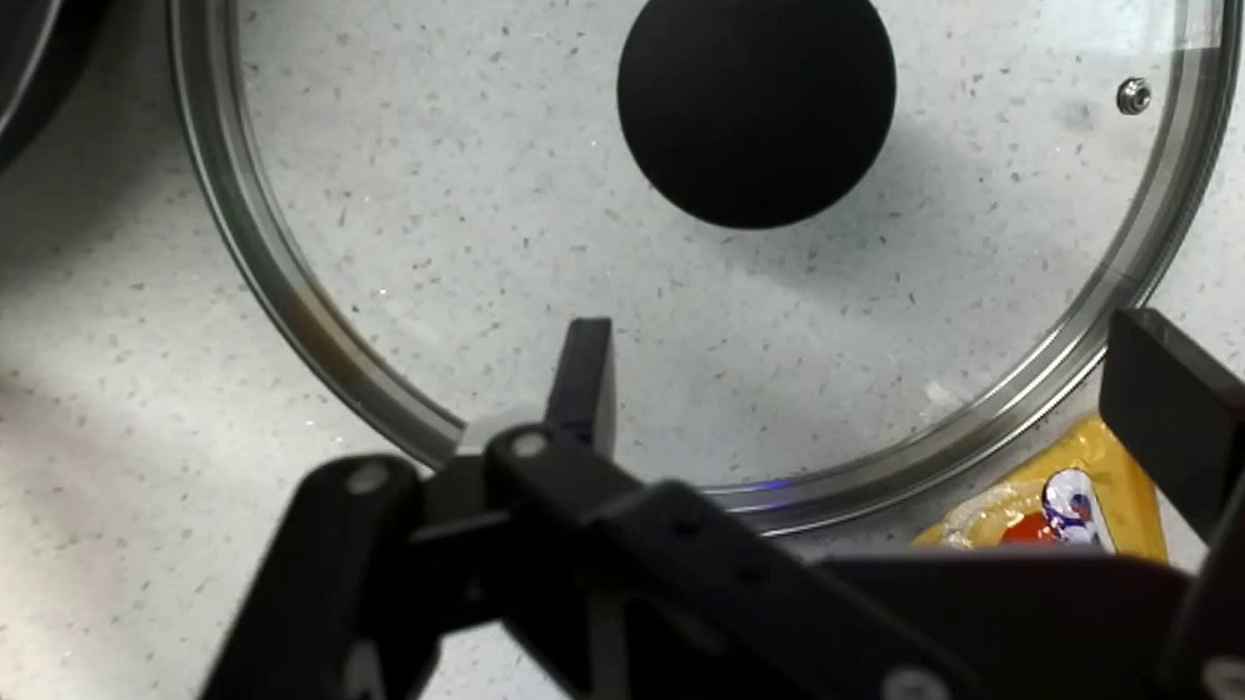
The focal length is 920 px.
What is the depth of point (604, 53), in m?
0.251
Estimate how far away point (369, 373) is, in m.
0.264
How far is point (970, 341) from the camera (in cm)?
28.2
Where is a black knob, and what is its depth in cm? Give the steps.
Location: (755, 89)
Edges: (616, 87), (895, 87)
Apparent span = 895 - 616 = 279 px
Actual span ~ 5.6 cm
Depth = focal length * actual span / apparent span = 920 * 5.6 / 279 = 18.5 cm
